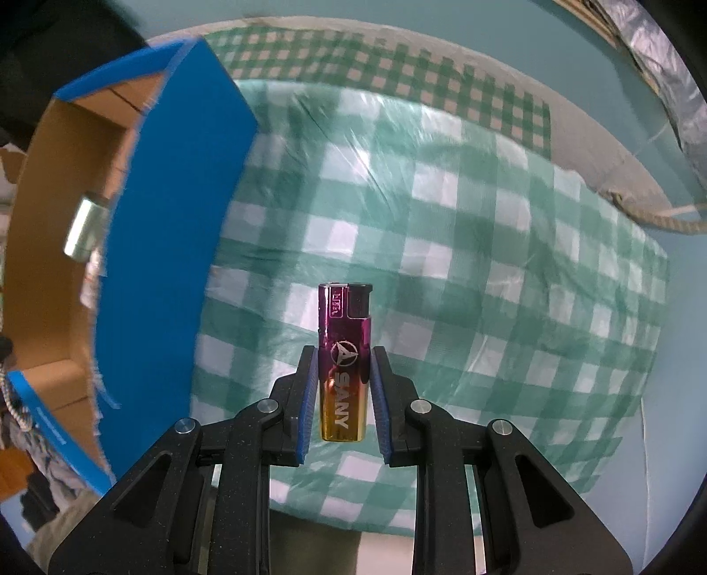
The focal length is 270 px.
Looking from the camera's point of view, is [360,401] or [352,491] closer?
[360,401]

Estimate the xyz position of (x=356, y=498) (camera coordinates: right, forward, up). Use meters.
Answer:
(0.013, 0.192, -0.192)

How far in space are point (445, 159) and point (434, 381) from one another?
16.9 centimetres

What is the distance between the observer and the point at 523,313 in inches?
7.18

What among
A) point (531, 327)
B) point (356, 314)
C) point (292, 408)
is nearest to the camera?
point (292, 408)

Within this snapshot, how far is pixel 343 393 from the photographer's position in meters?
0.12

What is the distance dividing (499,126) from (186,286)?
70.5 centimetres

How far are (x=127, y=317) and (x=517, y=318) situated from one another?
0.857 feet

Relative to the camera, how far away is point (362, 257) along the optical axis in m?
0.19

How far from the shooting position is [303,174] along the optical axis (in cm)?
19.1

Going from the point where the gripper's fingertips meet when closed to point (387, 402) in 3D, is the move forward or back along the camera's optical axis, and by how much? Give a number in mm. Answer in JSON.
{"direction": "back", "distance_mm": 51}

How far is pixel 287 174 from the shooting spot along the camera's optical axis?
0.19 m

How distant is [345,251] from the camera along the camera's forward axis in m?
0.19

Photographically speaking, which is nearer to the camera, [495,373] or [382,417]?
[382,417]

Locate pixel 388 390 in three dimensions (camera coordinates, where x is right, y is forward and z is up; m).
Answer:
(0.015, 0.084, -0.034)

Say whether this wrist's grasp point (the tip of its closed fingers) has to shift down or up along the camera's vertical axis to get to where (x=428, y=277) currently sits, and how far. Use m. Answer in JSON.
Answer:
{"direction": "up", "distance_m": 0.042}

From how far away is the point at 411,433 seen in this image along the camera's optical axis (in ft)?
0.22

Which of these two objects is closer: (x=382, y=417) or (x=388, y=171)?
(x=382, y=417)

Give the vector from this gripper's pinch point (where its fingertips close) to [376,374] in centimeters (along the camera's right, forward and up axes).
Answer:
(1.2, -3.1, 0.3)

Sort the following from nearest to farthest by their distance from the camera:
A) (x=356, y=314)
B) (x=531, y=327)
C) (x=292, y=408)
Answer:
1. (x=292, y=408)
2. (x=356, y=314)
3. (x=531, y=327)

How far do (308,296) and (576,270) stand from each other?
0.24 meters

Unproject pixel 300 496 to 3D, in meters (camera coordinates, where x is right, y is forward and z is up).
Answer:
(-0.038, 0.195, -0.194)

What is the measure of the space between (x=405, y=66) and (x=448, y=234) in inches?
23.62

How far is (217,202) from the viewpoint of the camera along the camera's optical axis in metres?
0.17

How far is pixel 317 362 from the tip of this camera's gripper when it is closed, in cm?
2.1

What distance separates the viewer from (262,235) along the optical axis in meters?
0.19

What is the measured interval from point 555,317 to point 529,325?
0.03m
